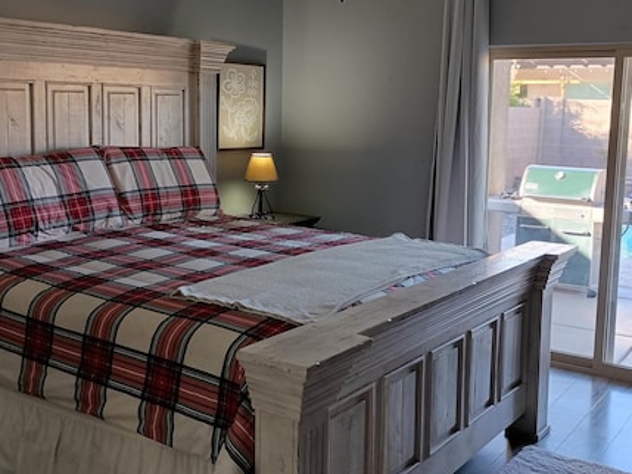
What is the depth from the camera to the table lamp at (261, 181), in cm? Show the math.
Opposite edges: (261, 151), (261, 218)
True size parallel to the image plane: about 40.0 cm
Apparent size = 218 - 151 = 67 px
Focal length: about 790 px
Distance from the camera = focal length * true size / apparent size = 790 * 40.0 / 67 = 471.6 cm
